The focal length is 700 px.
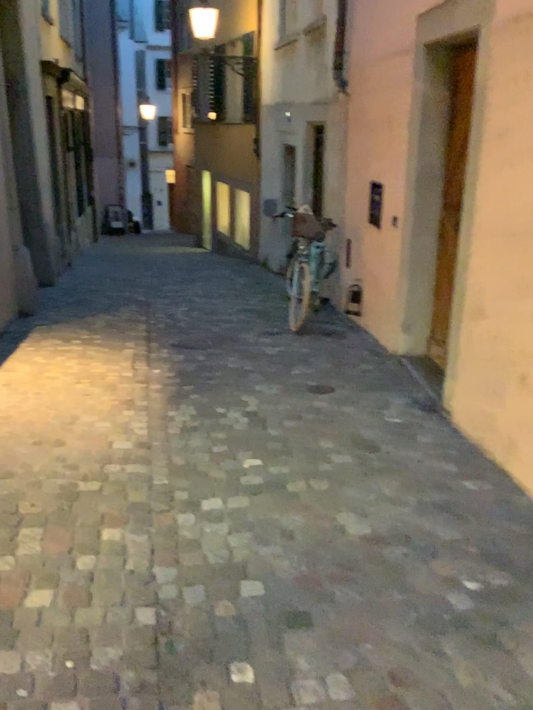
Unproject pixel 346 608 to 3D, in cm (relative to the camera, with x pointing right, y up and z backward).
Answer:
(25, -81, -228)

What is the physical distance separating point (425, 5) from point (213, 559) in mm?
3639

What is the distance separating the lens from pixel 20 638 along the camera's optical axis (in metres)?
2.08

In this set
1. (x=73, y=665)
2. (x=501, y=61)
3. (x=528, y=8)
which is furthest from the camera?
(x=501, y=61)

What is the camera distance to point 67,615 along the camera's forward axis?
2205mm

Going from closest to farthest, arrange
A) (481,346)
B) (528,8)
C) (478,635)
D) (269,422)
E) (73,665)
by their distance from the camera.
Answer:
1. (73,665)
2. (478,635)
3. (528,8)
4. (481,346)
5. (269,422)

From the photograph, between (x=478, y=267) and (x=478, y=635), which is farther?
(x=478, y=267)

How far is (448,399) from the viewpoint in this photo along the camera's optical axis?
416 cm

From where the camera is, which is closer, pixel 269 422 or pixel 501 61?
pixel 501 61

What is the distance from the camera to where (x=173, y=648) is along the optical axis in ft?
6.89

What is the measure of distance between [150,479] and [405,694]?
5.36 feet

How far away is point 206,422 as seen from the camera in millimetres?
3995

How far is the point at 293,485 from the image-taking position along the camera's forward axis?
318 cm

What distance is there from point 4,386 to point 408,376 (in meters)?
2.69

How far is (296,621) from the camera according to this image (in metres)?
2.22

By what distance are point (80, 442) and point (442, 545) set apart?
1.90 metres

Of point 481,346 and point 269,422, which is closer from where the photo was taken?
point 481,346

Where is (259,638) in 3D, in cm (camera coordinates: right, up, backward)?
(-2, -85, -215)

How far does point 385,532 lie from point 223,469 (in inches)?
36.3

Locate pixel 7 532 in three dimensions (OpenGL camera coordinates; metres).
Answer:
(-0.99, -0.67, -2.67)

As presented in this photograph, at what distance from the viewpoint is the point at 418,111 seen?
15.1ft

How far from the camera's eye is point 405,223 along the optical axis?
4894 mm

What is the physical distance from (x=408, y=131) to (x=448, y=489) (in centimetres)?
263
